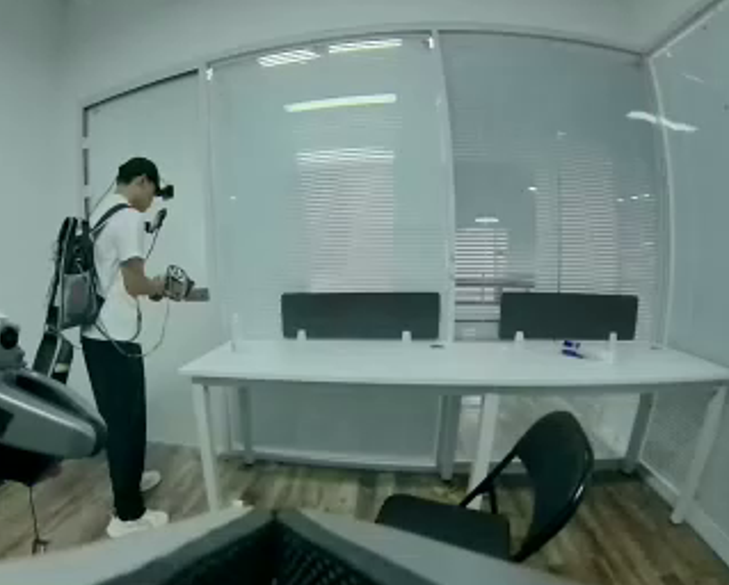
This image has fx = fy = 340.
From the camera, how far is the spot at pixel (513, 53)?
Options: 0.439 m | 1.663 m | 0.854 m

1.663 m

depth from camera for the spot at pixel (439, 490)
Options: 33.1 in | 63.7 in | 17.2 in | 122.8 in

63.7 in

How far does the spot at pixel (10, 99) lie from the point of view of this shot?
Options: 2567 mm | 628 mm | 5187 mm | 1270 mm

1270 mm

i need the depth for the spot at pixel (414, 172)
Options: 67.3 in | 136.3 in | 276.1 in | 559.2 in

67.3 in

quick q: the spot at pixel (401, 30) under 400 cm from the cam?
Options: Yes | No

Yes

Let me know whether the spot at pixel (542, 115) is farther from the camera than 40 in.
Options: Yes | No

Yes

